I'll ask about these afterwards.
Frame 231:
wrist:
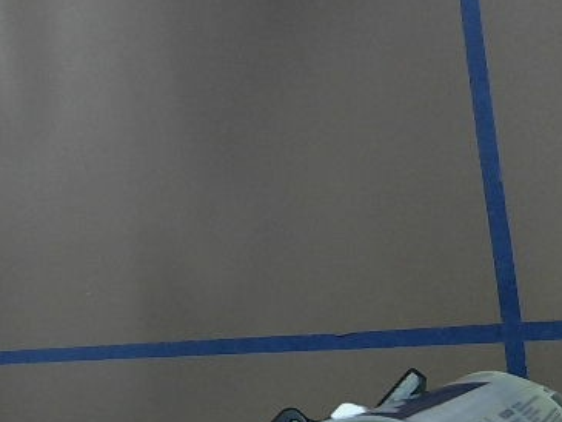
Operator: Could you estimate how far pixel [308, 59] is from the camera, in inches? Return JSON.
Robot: {"value_in": 17.6}
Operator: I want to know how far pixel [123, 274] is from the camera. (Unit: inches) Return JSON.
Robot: {"value_in": 19.2}
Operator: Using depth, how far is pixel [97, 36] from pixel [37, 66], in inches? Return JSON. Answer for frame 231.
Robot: {"value_in": 2.3}
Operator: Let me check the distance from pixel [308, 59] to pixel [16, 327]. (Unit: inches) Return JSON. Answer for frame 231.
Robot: {"value_in": 11.6}
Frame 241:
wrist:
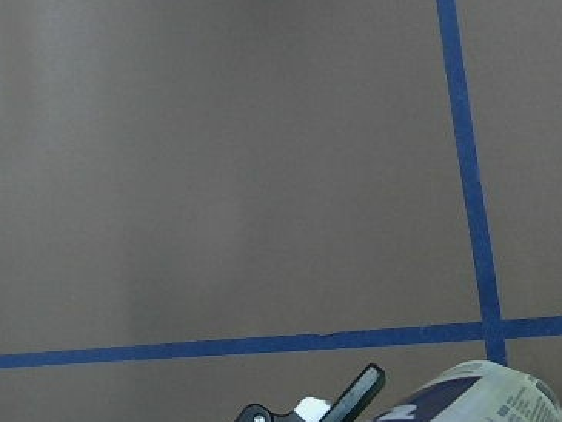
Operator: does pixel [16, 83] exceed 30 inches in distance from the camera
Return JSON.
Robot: {"value": false}
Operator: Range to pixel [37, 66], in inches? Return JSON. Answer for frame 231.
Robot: {"value_in": 21.1}
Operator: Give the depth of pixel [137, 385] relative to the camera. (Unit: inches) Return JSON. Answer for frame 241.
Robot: {"value_in": 18.7}
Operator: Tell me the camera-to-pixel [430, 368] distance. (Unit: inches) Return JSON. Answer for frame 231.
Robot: {"value_in": 15.8}
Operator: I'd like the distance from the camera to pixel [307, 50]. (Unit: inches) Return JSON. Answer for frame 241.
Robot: {"value_in": 17.6}
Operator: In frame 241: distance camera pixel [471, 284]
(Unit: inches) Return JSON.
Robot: {"value_in": 15.6}
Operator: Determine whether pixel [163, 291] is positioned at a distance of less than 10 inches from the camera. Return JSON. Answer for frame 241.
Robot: {"value": false}
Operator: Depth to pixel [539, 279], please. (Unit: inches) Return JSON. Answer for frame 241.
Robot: {"value_in": 15.1}
